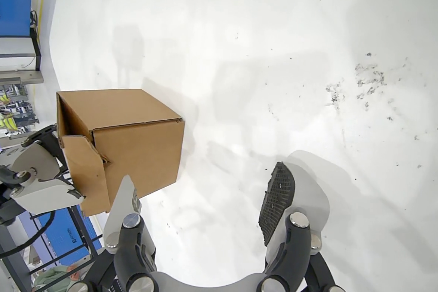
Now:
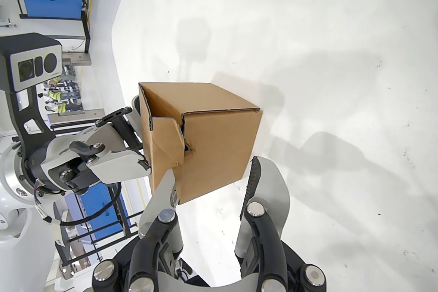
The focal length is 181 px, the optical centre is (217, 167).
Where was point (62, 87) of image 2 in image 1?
[13, 108]
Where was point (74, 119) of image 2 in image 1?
hidden
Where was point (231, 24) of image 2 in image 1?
[137, 21]
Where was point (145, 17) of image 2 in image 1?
[74, 25]
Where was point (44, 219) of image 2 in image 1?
out of view
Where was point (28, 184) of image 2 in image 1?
out of view
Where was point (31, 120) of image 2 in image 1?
out of view
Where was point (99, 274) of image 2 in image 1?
on the gripper
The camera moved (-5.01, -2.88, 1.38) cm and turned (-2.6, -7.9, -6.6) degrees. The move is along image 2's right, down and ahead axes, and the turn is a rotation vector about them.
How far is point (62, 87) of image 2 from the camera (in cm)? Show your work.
Match in image 1: (13, 108)
Lens distortion: too large to triangulate
Estimated depth ≈ 377.4 cm
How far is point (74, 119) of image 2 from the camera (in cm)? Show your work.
Match in image 1: hidden, so can't triangulate
Estimated depth ≈ 321.7 cm
